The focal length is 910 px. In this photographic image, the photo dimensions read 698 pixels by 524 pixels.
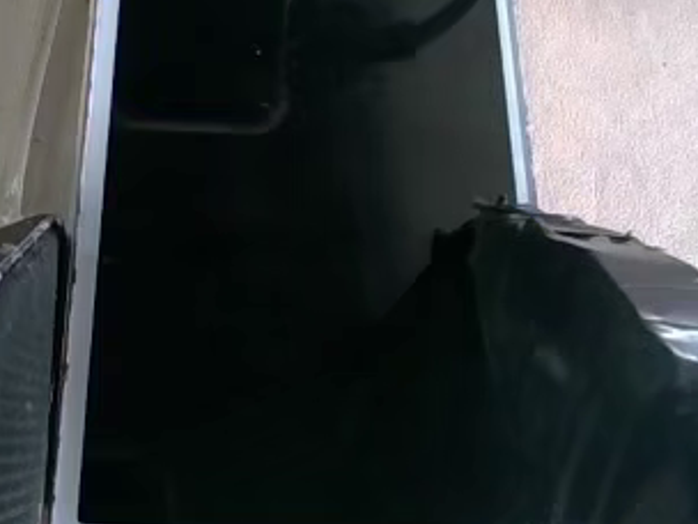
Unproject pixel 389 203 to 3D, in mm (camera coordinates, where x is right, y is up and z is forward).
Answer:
(5, 7, 113)

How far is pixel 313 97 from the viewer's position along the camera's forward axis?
0.374 feet

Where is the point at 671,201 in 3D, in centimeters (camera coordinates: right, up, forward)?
(4.7, 0.9, 14.5)

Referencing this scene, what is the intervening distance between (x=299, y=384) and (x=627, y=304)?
0.127ft

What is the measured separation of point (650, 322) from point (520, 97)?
59 millimetres

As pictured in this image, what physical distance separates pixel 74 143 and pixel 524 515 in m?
0.069

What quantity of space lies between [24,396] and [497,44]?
3.16 inches

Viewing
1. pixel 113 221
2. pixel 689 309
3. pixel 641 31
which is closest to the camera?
pixel 689 309

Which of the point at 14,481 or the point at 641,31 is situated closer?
the point at 14,481

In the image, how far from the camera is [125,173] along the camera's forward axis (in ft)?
0.340

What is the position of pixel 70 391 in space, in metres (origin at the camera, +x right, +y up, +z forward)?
(-0.029, -0.014, 0.093)

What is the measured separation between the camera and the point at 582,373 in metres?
0.081

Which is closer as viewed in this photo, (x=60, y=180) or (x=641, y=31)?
(x=60, y=180)

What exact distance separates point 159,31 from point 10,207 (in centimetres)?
3.0

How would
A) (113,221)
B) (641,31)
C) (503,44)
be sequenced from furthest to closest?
(641,31), (503,44), (113,221)

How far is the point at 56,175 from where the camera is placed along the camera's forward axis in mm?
114

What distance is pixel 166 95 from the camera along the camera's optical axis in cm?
10.6

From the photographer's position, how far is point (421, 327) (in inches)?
4.24

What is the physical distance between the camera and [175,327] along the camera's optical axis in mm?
99

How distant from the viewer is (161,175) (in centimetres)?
10.5

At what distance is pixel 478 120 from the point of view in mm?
123

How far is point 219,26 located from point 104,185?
0.083 feet
